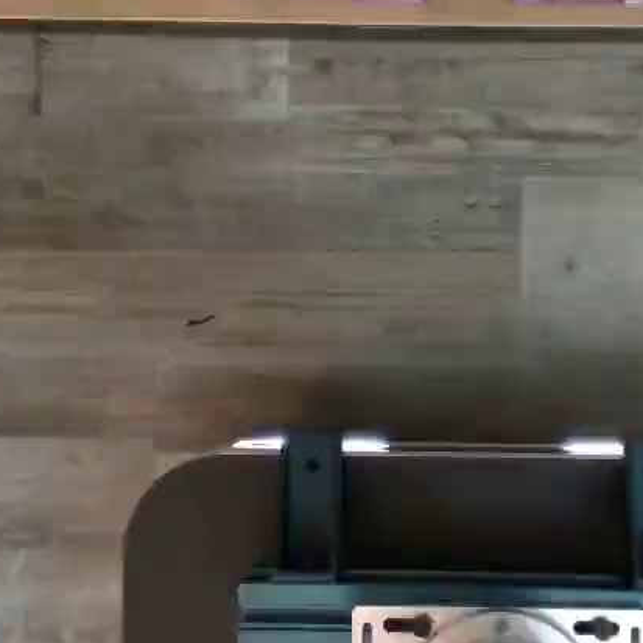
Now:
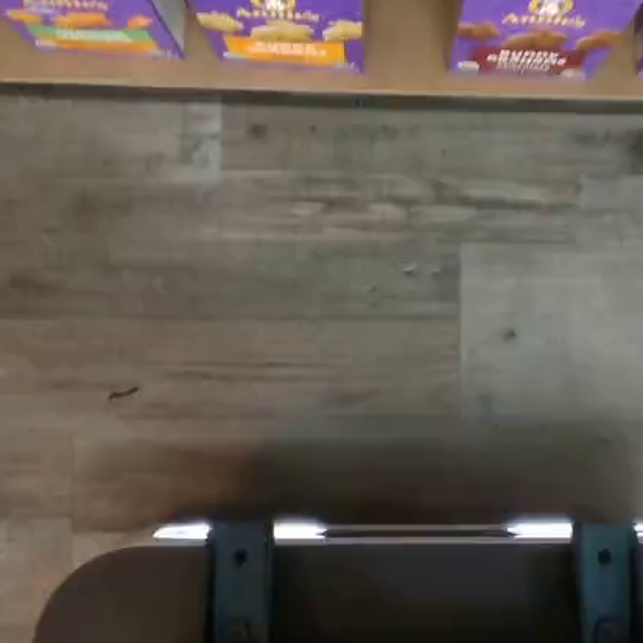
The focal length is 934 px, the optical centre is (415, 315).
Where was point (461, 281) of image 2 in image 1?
[522, 212]
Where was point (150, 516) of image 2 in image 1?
[226, 436]
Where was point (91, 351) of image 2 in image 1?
[168, 280]
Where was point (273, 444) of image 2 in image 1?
[340, 370]
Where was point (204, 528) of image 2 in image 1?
[279, 440]
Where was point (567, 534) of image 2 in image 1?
[619, 451]
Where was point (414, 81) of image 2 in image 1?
[477, 13]
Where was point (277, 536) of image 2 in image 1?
[346, 449]
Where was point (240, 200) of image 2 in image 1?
[307, 134]
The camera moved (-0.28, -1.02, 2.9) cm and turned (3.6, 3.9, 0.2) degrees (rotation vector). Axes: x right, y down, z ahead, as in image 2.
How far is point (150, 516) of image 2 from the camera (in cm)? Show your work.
In image 1: (226, 436)
Lens distortion: small
With the camera's turn undone = (226, 436) rotated by (-3.6, -3.9, -0.2) degrees = (157, 500)
Shift in y = 500 − 516 = -16 px
Pixels from centre = 500 − 315 = 185 px
Depth = (focal length × move down − pixels from centre × move ahead) ÷ shift = (934 × (-1.02) − 185 × 2.9) ÷ (-16) = (-952.68 − 536.5) ÷ (-16) = -1489.18 ÷ (-16) = 93.1 cm
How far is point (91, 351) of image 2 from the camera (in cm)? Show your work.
In image 1: (168, 280)
Lens distortion: small
With the camera's turn undone = (168, 280) rotated by (-3.6, -3.9, -0.2) degrees = (99, 340)
Shift in y = 340 − 351 = -11 px
Pixels from centre = 340 − 315 = 25 px
Depth = (focal length × move down − pixels from centre × move ahead) ÷ shift = (934 × (-1.02) − 25 × 2.9) ÷ (-11) = (-952.68 − 72.5) ÷ (-11) = -1025.18 ÷ (-11) = 93.2 cm
